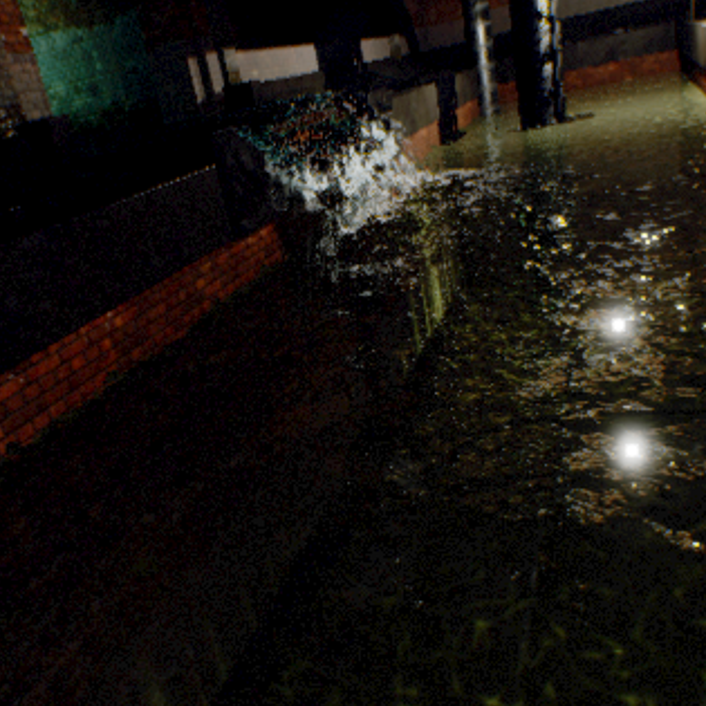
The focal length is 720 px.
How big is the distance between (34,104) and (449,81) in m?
10.5

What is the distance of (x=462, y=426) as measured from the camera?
11.2 m

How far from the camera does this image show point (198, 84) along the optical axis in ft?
35.1

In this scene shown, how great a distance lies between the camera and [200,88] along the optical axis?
1074 cm

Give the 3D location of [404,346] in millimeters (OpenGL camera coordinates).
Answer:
(809, 95, -12027)

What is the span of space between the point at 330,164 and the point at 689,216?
466 inches

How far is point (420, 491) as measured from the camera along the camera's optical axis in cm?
960

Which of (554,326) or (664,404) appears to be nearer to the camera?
(664,404)

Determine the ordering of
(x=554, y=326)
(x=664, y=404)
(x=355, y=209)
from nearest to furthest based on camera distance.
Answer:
(x=355, y=209) < (x=664, y=404) < (x=554, y=326)

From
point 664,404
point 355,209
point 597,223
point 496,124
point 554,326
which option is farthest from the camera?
point 597,223

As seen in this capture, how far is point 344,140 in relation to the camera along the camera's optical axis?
31.3 ft

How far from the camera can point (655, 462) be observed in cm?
1045

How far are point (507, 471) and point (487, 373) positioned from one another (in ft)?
9.78

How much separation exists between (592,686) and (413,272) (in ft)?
24.7

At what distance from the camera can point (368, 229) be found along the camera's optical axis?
10588mm

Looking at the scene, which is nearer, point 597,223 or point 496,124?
point 496,124

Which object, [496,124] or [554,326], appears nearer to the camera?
[554,326]

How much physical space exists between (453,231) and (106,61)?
25.7 feet

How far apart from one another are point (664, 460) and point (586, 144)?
1378 cm

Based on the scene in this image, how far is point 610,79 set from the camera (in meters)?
20.9

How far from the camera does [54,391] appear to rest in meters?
4.54

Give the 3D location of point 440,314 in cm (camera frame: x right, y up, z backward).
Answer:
(167, 73, -1443)

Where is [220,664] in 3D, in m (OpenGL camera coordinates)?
(-1.20, -2.79, -6.25)
